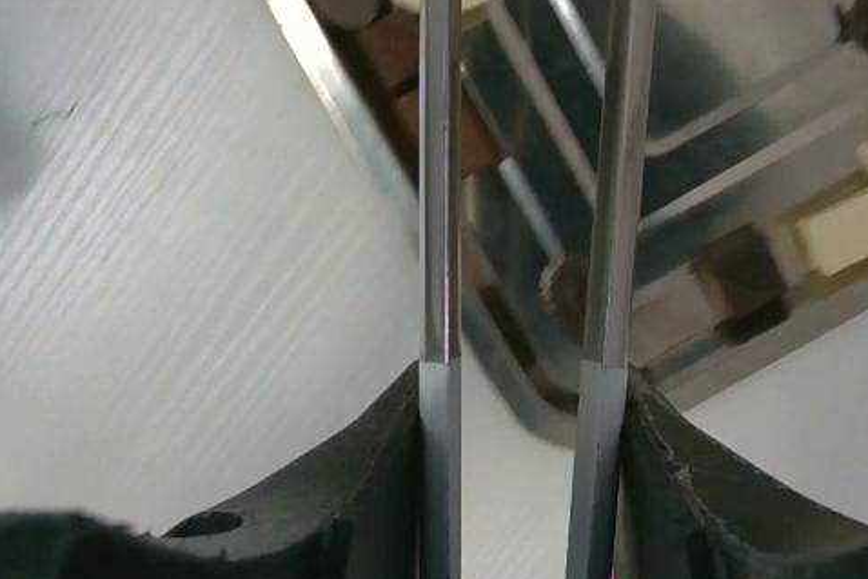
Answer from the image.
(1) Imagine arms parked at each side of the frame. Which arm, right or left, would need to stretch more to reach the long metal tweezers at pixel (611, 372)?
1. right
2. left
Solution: 2.
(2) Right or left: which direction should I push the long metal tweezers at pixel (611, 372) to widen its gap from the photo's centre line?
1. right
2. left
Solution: 1.
